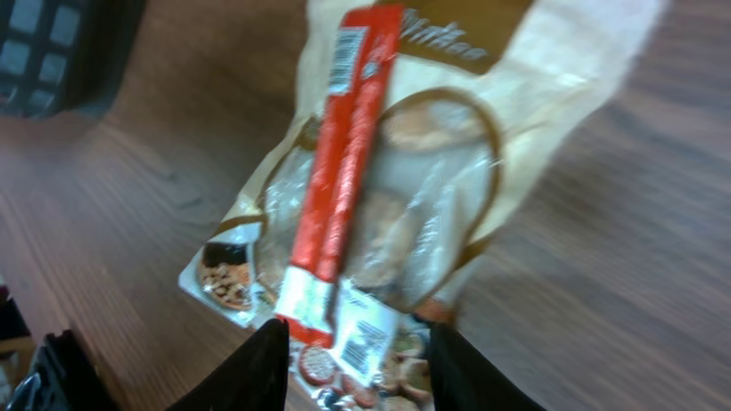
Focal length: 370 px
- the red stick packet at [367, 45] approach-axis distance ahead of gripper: 0.110 metres
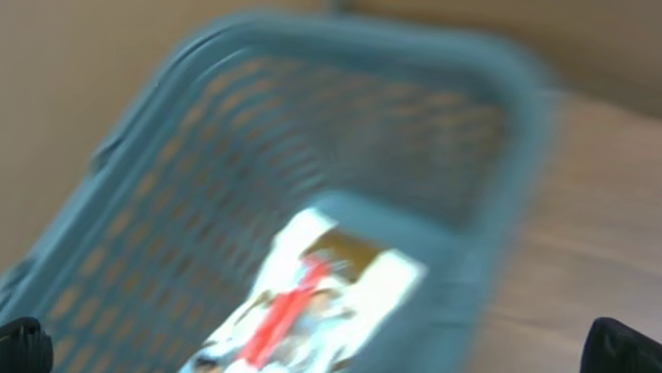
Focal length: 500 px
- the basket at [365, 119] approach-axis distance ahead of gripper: 0.337 metres
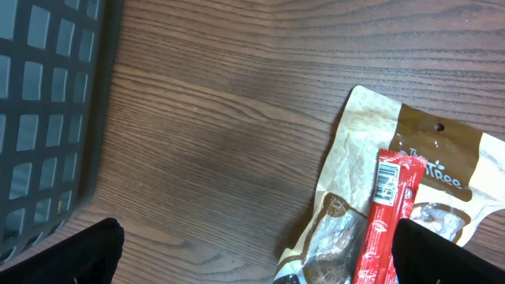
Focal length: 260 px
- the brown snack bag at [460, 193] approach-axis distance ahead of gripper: 0.096 metres
